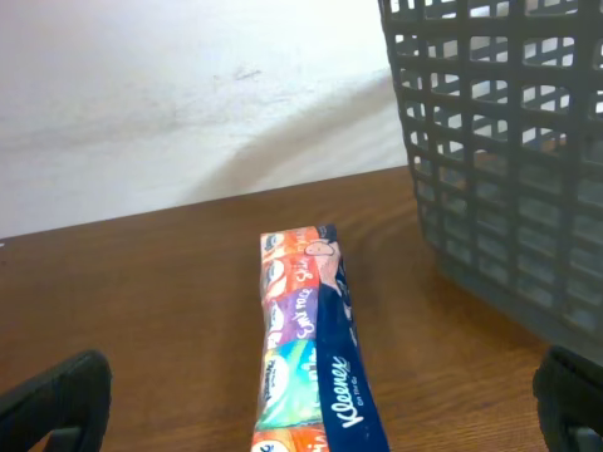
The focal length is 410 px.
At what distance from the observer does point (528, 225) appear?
0.246 metres

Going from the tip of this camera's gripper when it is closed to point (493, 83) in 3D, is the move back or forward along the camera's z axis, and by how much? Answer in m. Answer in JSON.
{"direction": "forward", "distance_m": 0.130}

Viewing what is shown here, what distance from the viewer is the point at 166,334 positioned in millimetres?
389

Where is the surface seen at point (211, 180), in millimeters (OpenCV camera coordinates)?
(-133, -69, 628)

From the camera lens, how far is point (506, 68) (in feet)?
0.676

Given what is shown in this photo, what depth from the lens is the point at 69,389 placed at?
79 mm

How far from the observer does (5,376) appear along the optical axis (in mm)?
384

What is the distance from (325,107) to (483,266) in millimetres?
352

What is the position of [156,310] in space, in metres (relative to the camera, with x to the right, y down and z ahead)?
(-0.145, 0.086, 0.425)

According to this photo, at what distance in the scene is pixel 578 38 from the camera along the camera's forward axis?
16.5 cm

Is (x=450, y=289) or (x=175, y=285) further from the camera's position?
(x=175, y=285)

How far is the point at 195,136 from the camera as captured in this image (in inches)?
23.40

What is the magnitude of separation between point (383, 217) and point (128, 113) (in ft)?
1.224

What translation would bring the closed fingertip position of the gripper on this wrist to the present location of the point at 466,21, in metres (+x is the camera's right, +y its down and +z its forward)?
(0.083, -0.146, 0.120)

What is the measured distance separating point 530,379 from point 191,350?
27.2cm

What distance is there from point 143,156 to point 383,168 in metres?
0.354

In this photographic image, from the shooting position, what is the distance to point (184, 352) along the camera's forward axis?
365 mm

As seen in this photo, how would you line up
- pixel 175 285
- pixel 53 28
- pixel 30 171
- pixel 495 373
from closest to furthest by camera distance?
pixel 495 373 < pixel 175 285 < pixel 53 28 < pixel 30 171

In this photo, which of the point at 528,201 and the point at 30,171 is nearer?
the point at 528,201

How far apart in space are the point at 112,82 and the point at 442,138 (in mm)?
459

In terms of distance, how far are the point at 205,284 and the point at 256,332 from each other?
0.351ft

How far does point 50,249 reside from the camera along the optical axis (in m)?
0.595

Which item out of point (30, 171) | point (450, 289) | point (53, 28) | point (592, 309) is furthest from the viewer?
point (30, 171)

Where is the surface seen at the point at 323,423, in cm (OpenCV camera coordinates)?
(1.2, 10.2, 20.9)

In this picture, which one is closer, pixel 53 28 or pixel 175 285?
pixel 175 285

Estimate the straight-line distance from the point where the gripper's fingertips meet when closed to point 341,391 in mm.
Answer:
142

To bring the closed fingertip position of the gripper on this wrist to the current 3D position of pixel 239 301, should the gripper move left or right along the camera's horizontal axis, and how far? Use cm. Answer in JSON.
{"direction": "left", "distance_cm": 6.8}
